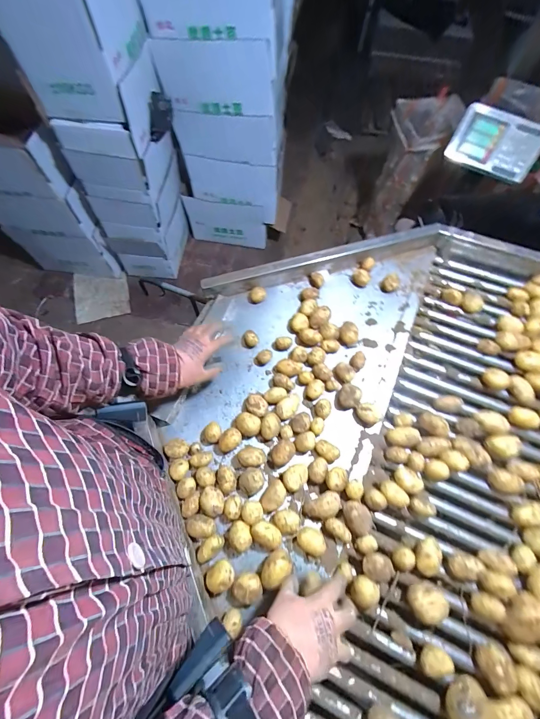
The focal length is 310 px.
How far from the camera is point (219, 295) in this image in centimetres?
66.7

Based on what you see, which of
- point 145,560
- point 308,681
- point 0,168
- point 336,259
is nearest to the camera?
point 145,560

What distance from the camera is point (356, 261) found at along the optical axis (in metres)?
0.701

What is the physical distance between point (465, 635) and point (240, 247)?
1.570m

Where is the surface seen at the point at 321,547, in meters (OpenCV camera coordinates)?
(0.080, 0.292, 0.478)

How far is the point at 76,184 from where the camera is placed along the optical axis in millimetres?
1038

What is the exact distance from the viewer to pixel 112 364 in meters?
0.420

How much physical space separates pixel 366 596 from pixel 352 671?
0.333ft

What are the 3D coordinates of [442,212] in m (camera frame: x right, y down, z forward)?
(0.531, -0.453, 0.948)

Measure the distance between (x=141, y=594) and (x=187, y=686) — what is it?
0.577ft

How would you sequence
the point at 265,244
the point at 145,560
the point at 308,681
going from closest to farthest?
the point at 145,560 → the point at 308,681 → the point at 265,244

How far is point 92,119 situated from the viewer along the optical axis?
857 millimetres

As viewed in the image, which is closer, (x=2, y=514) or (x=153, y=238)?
(x=2, y=514)

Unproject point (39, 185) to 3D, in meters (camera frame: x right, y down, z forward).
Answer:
(-0.782, -0.589, 1.046)

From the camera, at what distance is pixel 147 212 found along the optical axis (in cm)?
113.1

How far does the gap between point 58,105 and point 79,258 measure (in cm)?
64.5

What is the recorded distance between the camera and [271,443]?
1.858 feet

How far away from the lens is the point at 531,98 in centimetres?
122.9

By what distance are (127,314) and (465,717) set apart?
60.36 inches

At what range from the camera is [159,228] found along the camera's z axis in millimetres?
1195

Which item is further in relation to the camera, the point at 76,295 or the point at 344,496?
the point at 76,295

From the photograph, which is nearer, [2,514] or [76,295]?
[2,514]

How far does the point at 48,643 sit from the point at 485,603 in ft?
1.804
